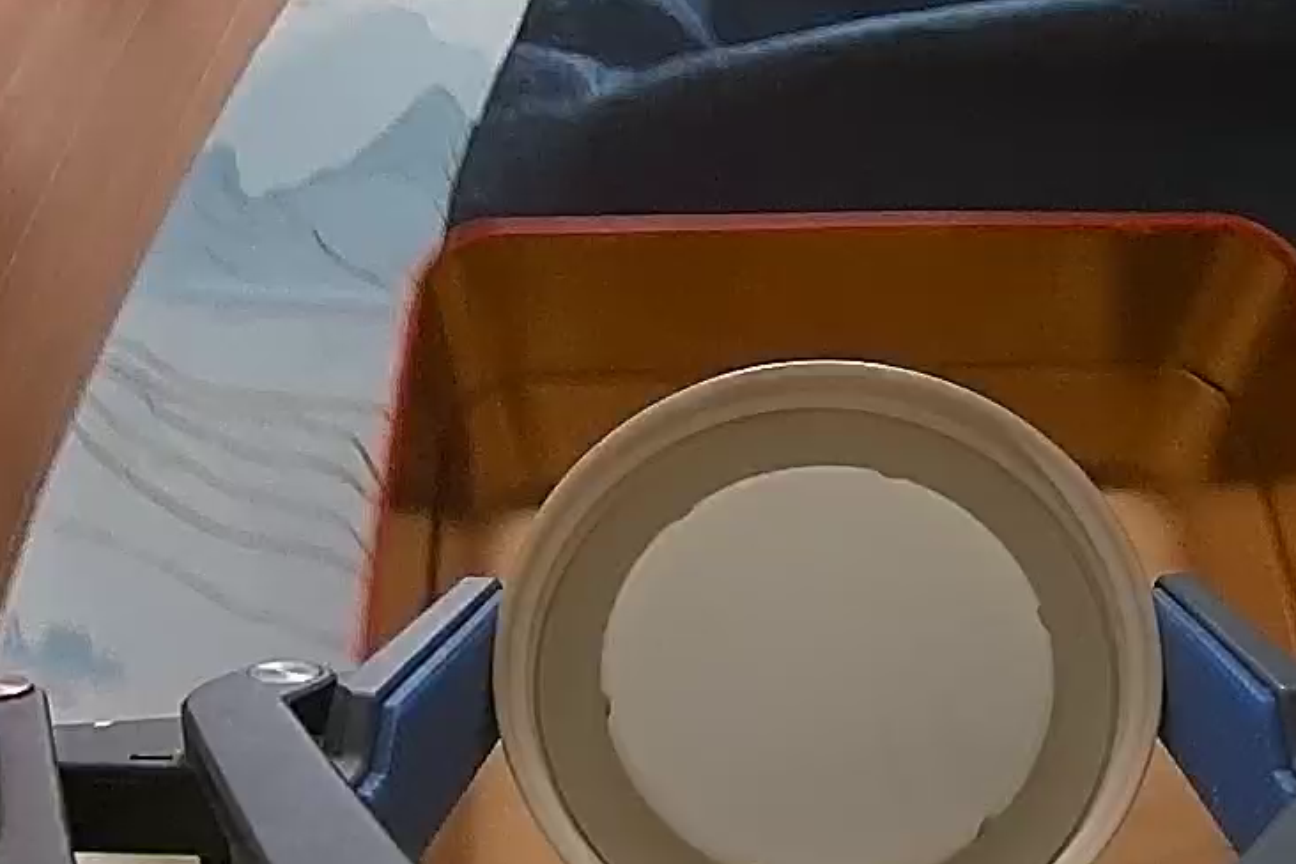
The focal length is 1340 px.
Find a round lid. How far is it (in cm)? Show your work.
Position in the image: (827, 641)
Opposite edges: (496, 666), (1157, 666)
Span in pixels = 1157 - 496 = 661 px
Actual span: about 6.9 cm
Distance from the camera = focal length * actual span / span in pixels = 1340 * 6.9 / 661 = 14.0 cm
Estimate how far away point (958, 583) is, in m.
0.142
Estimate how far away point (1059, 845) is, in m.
0.130
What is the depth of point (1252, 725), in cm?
10.8
